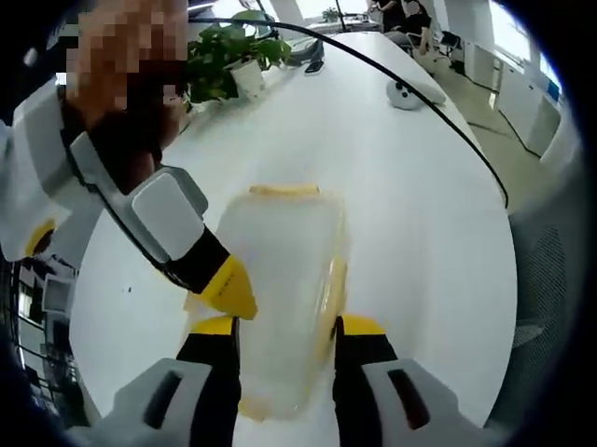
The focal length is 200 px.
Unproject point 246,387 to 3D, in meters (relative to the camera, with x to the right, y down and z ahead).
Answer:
(-0.051, 0.174, 0.153)

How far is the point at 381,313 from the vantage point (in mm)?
159

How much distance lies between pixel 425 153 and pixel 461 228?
124 mm

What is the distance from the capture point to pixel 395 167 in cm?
22.9

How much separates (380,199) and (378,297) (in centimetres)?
11.2

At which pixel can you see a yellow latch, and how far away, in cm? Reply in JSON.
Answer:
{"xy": [284, 190], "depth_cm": 26.0}

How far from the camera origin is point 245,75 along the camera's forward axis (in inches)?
15.01

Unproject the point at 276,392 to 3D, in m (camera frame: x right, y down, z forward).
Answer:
(-0.018, 0.169, 0.145)

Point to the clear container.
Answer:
[280,279]

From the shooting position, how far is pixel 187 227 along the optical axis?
0.064 m

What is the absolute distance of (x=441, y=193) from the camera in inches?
7.57

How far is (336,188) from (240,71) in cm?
40.3

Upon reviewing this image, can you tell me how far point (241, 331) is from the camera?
188 mm

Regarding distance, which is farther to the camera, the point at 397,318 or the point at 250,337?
the point at 250,337

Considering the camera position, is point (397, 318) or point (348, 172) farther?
point (348, 172)

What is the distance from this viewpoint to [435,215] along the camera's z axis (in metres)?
0.184

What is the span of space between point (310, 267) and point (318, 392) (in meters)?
0.133

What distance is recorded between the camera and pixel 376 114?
29.4cm
